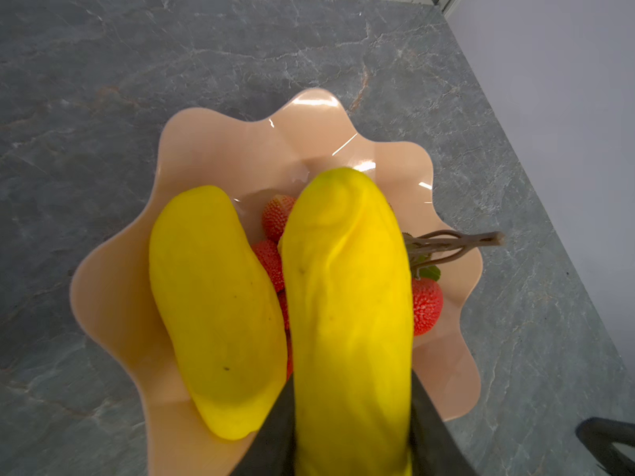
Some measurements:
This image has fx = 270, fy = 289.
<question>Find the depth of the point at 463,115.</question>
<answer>Approximately 36.7 centimetres.</answer>
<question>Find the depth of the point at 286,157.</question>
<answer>Approximately 21.6 centimetres.</answer>
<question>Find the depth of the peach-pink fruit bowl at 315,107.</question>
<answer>Approximately 20.3 centimetres.</answer>
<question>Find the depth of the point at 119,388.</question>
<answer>Approximately 18.0 centimetres.</answer>
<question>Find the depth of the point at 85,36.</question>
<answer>Approximately 23.0 centimetres.</answer>
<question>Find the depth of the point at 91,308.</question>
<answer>Approximately 13.2 centimetres.</answer>
